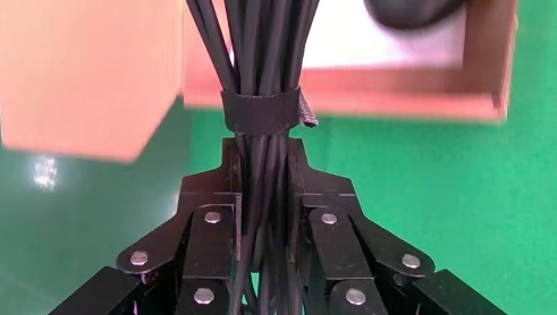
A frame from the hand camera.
How much greater is the camera distance to the point at (44, 227) than to the point at (505, 301)?
around 5.8 inches
In this picture, how far from the camera is the point at (77, 101)?
around 12.7 inches
Measure how much further back the point at (137, 50) is relative to the point at (533, 210).
around 1.7 inches
Which is further off, the point at (56, 295) or the point at (296, 204)?
the point at (56, 295)
Can you measure the point at (56, 295) to the point at (77, 101)?
around 7.6 inches
